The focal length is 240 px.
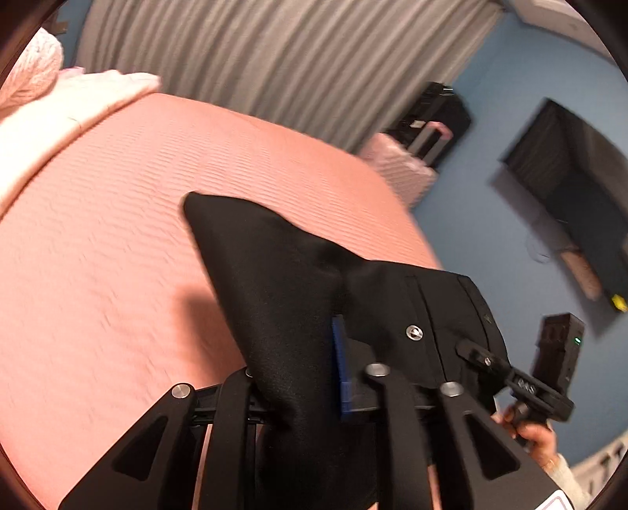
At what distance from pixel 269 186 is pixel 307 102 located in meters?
1.05

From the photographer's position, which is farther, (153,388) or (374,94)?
(374,94)

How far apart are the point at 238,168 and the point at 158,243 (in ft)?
1.04

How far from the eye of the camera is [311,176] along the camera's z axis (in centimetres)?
73.3

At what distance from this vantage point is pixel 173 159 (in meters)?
0.46

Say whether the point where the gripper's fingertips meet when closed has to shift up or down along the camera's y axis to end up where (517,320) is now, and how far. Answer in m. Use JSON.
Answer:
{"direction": "down", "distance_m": 0.235}

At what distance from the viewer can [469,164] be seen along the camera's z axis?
119.8 centimetres

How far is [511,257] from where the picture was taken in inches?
36.09

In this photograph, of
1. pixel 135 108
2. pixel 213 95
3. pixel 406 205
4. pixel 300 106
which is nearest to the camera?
pixel 135 108

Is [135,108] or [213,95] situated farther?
[213,95]

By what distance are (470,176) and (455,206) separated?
216 mm

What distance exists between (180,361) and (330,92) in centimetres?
154.7

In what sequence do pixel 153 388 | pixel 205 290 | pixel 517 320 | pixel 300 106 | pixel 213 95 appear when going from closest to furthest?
pixel 153 388
pixel 205 290
pixel 517 320
pixel 213 95
pixel 300 106

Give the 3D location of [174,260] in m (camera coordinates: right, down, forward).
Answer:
(-0.211, -0.004, 0.318)

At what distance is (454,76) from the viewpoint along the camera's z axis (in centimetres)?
111.6

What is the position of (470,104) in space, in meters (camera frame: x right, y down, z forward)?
(1.083, -1.110, 1.173)

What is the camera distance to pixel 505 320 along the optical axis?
889 millimetres

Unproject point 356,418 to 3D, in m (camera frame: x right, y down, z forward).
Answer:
(0.014, 0.052, 0.068)

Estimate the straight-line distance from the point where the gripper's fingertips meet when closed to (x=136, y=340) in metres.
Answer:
0.24

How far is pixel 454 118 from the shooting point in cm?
112.0

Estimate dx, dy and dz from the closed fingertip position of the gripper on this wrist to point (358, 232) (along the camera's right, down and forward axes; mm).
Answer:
(115, -119, 517)

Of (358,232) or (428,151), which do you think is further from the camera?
(428,151)

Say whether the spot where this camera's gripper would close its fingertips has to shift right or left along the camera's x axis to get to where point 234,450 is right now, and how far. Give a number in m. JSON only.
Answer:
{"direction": "left", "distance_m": 0.020}

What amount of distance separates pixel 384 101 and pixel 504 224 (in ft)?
3.41

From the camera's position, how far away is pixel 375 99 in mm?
1264

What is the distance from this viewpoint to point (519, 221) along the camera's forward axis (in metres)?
0.89

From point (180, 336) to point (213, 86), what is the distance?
1.42 m
